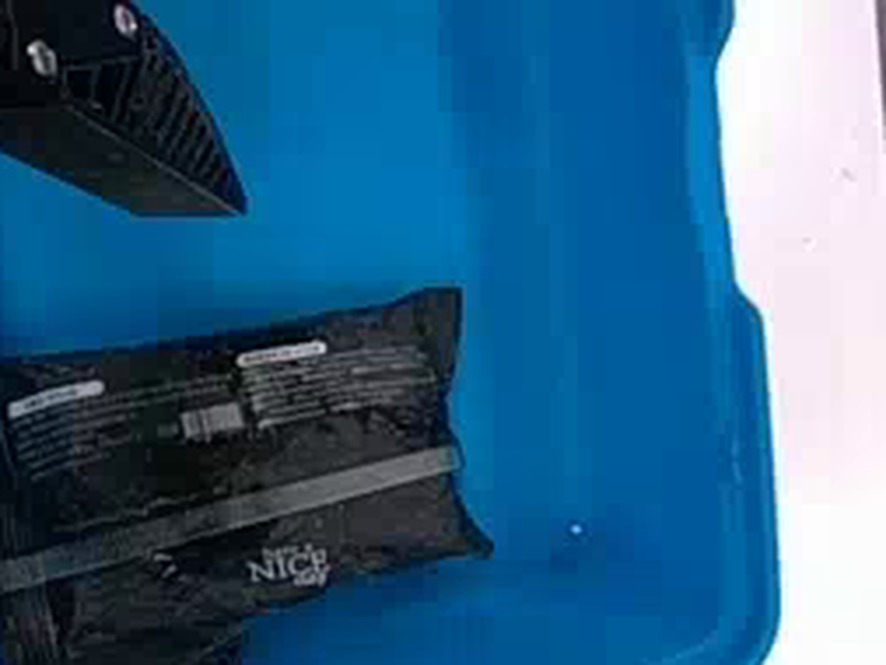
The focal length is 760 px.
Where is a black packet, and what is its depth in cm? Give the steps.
Location: (222, 470)
Edges: (205, 341), (249, 614)
Size in the image = sqrt((249 - 205)**2 + (614 - 341)**2) = 277 px
Real size ~ 7.4 cm
Distance from the camera = focal length * real size / size in the image = 760 * 7.4 / 277 = 20.3 cm
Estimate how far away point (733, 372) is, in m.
0.243
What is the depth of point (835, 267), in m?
0.367
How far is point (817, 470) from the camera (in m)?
0.363
